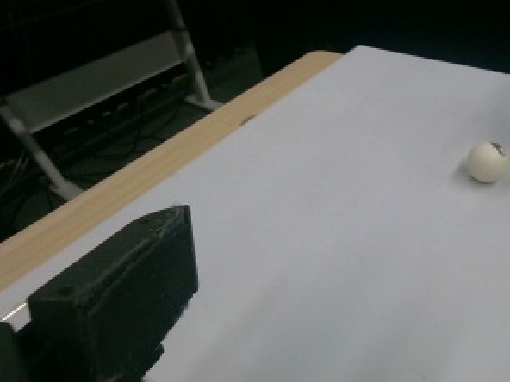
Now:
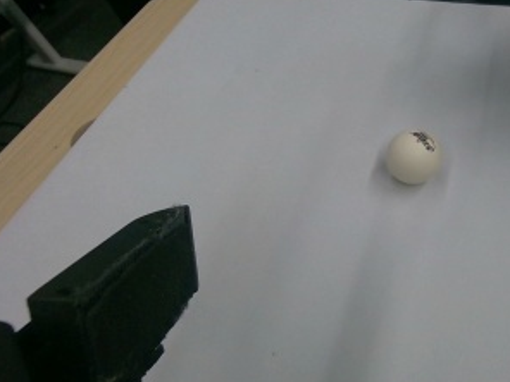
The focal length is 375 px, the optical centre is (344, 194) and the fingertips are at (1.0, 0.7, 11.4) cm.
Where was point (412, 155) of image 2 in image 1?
[487, 157]
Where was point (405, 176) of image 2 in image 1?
[479, 174]
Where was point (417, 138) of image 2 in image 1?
[493, 146]
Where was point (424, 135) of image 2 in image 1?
[499, 145]
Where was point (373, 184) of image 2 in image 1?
[452, 180]
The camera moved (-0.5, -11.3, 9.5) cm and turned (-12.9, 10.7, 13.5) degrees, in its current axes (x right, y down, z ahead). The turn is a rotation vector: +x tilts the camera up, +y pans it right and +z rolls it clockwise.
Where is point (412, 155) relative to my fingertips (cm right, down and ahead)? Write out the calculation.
Same point in image 1: (487, 157)
Lens distortion: small
Without the rotation = (487, 157) rotated by (12.9, -10.7, -13.5) degrees = (395, 48)
Shift in y = 48 − 155 = -107 px
Pixels from centre = 48 − 194 = -146 px
Depth = (focal length × move down − pixels from centre × move ahead) ÷ shift = (375 × (-11.3) − (-146) × 9.5) ÷ (-107) = (-4237.5 − (-1387)) ÷ (-107) = -2850.5 ÷ (-107) = 26.6 cm
Right of the camera = (x − centre x) × depth ÷ focal length = (412 − 344) × 26.6 ÷ 375 = 4.8 cm
Down from the camera = (y − centre y) × depth ÷ focal length = (155 − 194) × 26.6 ÷ 375 = -2.8 cm
Offset = (right, down, depth) − fingertips = (4.8, -2.8, 26.6) − (1.0, 0.7, 11.4) = (3.8, -3.5, 15.2) cm
Between the fingers? no
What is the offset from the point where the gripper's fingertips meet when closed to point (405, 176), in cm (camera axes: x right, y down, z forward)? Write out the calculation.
Same point in image 1: (479, 174)
Lens distortion: small
Without the rotation = (479, 174) rotated by (12.9, -10.7, -13.5) degrees = (391, 67)
Shift in y = 67 − 176 = -109 px
Pixels from centre = 67 − 194 = -127 px
Depth = (focal length × move down − pixels from centre × move ahead) ÷ shift = (375 × (-11.3) − (-127) × 9.5) ÷ (-109) = (-4237.5 − (-1206.5)) ÷ (-109) = -3031 ÷ (-109) = 27.8 cm
Right of the camera = (x − centre x) × depth ÷ focal length = (405 − 344) × 27.8 ÷ 375 = 4.5 cm
Down from the camera = (y − centre y) × depth ÷ focal length = (176 − 194) × 27.8 ÷ 375 = -1.3 cm
Offset = (right, down, depth) − fingertips = (4.5, -1.3, 27.8) − (1.0, 0.7, 11.4) = (3.5, -2.0, 16.4) cm
Between the fingers? no
